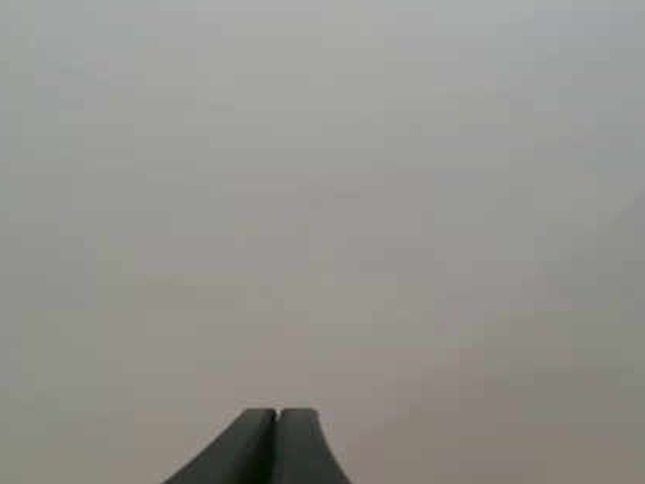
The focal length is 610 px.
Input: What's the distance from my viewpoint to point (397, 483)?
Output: 0.487 meters
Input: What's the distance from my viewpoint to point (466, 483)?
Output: 0.488 meters
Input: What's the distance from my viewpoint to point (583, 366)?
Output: 0.480 meters
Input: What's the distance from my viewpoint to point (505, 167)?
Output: 0.464 meters
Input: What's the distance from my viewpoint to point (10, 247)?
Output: 0.464 meters
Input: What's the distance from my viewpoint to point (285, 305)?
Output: 0.472 meters
